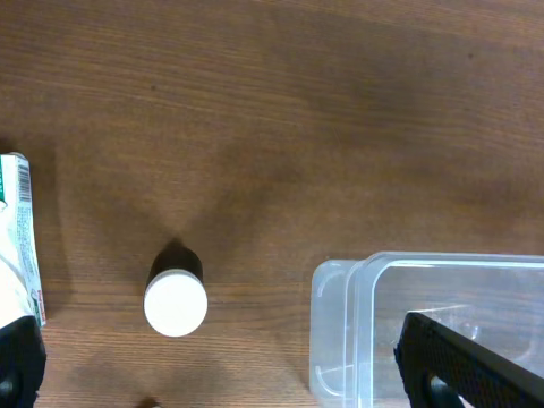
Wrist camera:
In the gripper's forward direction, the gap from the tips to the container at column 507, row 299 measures 186 mm.
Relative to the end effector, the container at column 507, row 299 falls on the right.
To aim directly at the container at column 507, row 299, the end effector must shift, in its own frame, down.
